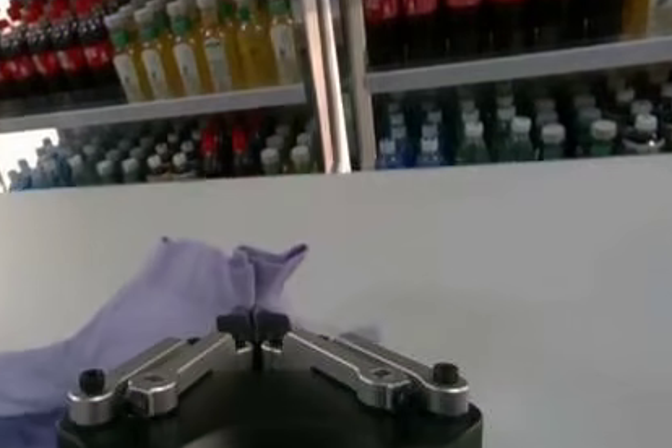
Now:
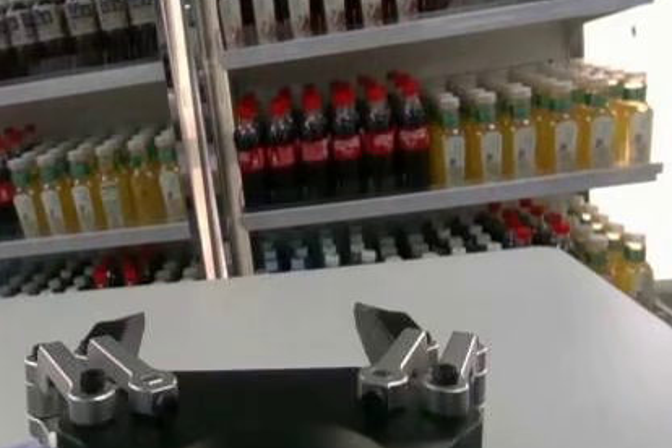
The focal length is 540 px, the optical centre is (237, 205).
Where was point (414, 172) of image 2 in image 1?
[601, 17]
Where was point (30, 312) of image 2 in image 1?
[129, 204]
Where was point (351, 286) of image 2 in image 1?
[523, 191]
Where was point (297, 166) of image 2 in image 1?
[440, 13]
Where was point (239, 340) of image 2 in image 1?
[373, 262]
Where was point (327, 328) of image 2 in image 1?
[492, 255]
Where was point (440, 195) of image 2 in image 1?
[632, 48]
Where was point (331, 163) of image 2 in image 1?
[486, 8]
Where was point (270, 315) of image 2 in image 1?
[413, 229]
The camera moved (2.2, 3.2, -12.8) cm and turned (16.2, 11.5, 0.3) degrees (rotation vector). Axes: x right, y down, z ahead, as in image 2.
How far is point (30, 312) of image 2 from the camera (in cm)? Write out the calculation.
In image 1: (129, 204)
Lens distortion: small
Without the rotation = (129, 204) rotated by (-16.2, -11.5, -0.3) degrees = (2, 367)
Shift in y = 367 - 312 = 55 px
Pixels from centre = 367 - 205 = 162 px
Depth = (focal length * move down - pixels from centre * move ahead) / shift = (540 * 3.2 - 162 * (-12.8)) / 55 = (1728 - (-2073.6)) / 55 = 3801.6 / 55 = 69.1 cm
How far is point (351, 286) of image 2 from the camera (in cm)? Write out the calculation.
In image 1: (523, 191)
Lens distortion: small
Without the rotation = (523, 191) rotated by (-16.2, -11.5, -0.3) degrees = (402, 341)
Shift in y = 341 - 286 = 55 px
Pixels from centre = 341 - 205 = 136 px
Depth = (focal length * move down - pixels from centre * move ahead) / shift = (540 * 3.2 - 136 * (-12.8)) / 55 = (1728 - (-1740.8)) / 55 = 3468.8 / 55 = 63.1 cm
